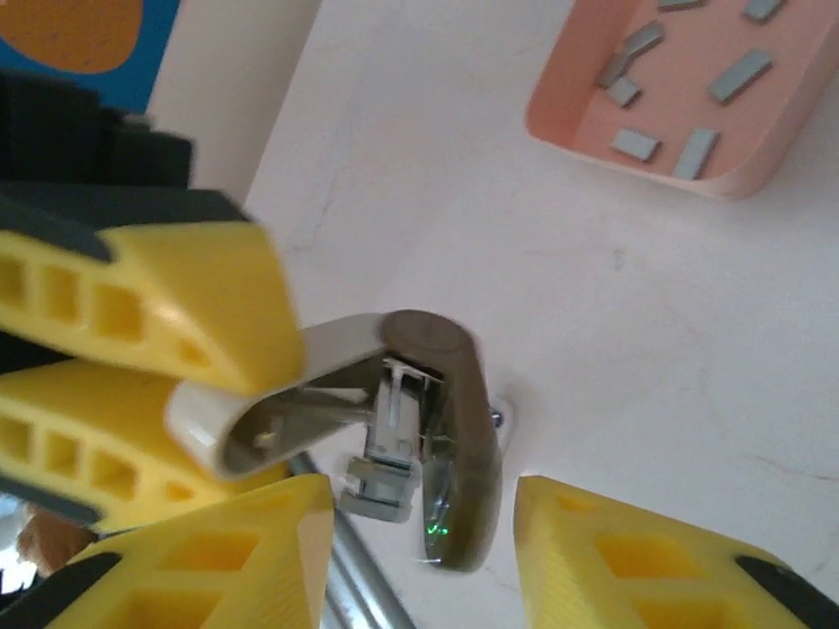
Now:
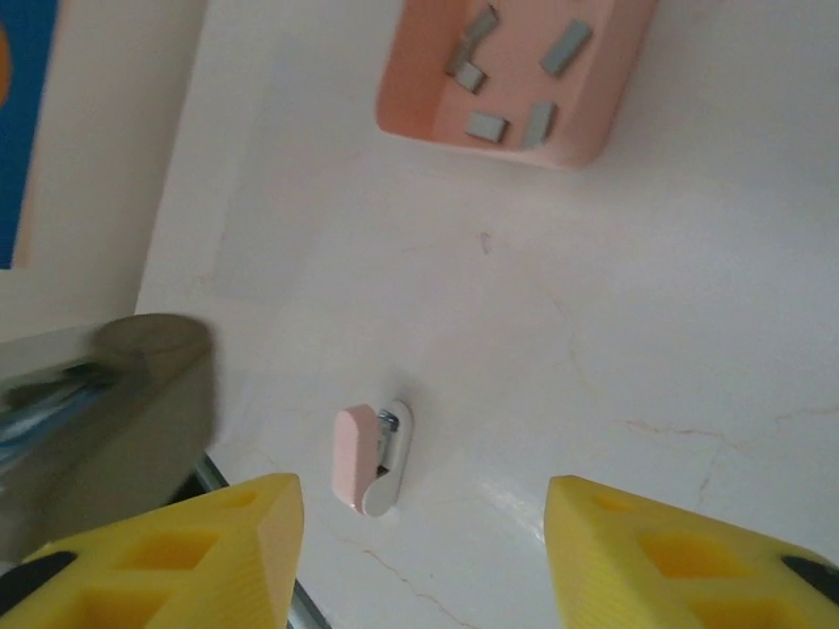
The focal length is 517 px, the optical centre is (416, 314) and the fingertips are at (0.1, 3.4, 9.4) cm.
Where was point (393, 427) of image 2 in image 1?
[496, 423]
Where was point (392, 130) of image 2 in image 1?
[538, 135]
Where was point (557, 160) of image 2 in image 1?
[719, 191]
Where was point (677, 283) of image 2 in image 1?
[830, 332]
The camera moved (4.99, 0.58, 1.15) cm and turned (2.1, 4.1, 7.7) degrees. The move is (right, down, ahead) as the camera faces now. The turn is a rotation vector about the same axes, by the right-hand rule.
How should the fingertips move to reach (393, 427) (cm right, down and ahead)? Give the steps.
Same point in image 1: (496, 423)
Lens distortion: small
With the camera's turn undone = (496, 423) rotated by (-2.1, -4.1, -7.7) degrees = (474, 433)
Shift in x = 474 - 393 = 81 px
Pixels from centre = 474 - 416 = 58 px
Depth = (focal length × move right - pixels from centre × move ahead) / shift = (517 × 4.99 - 58 × 1.15) / 81 = (2579.83 - 66.7) / 81 = 2513.13 / 81 = 31.0 cm
Right of the camera = (x - centre x) × depth / focal length = (393 - 416) × 31.0 / 517 = -1.4 cm
Down from the camera = (y - centre y) × depth / focal length = (427 - 314) × 31.0 / 517 = 6.8 cm
Offset = (right, down, depth) - fingertips = (-1.4, 6.8, 31.0) - (0.1, 3.4, 9.4) = (-1.5, 3.4, 21.6) cm
Would closing now pinch that exact spot? no
